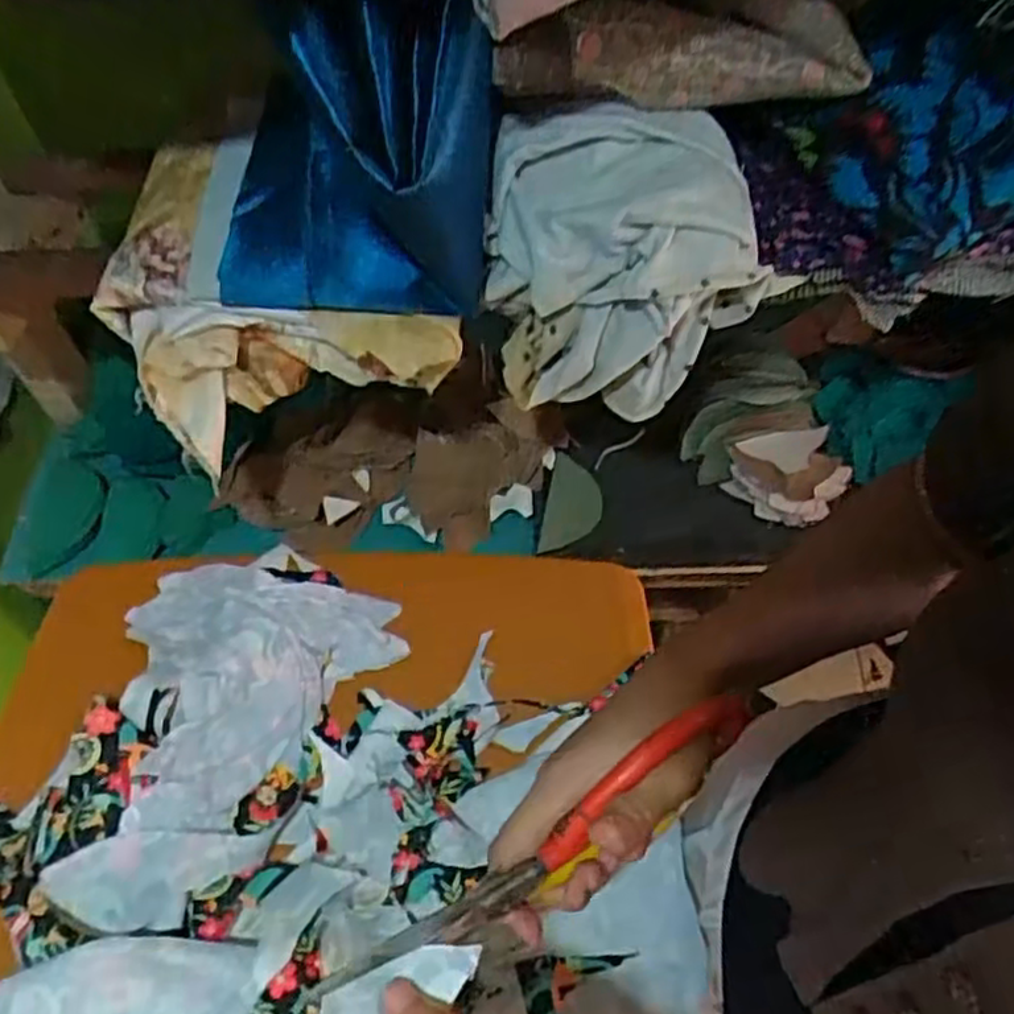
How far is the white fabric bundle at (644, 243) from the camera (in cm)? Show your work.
Edge pixels: (634, 106), (634, 423)
Physical size ≈ 22.6 cm
Apparent size = 423 − 106 = 317 px
Focal length ≈ 860 px
Depth = focal length × physical size ÷ apparent size = 860 × 22.6 ÷ 317 = 61.3 cm
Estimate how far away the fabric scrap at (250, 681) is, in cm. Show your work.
Edge pixels: (135, 640), (406, 642)
Physical size ≈ 19.7 cm
Apparent size = √((406 − 135)² + (642 − 640)²) = 271 px
Depth = focal length × physical size ÷ apparent size = 860 × 19.7 ÷ 271 = 62.5 cm
